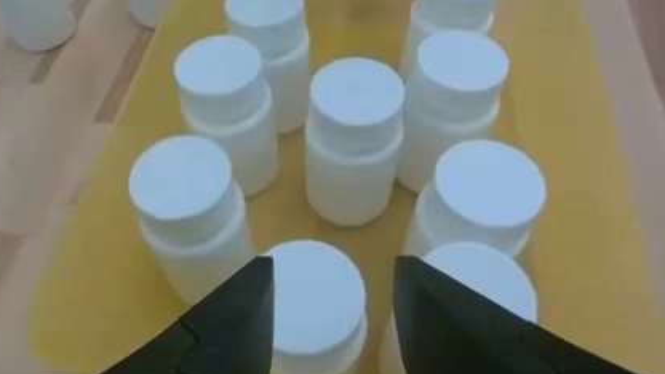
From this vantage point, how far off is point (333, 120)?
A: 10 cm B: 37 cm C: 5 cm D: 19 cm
D
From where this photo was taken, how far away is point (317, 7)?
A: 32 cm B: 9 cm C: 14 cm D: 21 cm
A
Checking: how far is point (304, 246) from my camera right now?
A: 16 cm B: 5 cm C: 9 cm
A
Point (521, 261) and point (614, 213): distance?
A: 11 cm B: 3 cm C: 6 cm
C
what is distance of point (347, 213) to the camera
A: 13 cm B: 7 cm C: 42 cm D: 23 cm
D
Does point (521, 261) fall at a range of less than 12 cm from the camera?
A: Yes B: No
B
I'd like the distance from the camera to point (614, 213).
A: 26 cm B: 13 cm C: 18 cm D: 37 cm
C
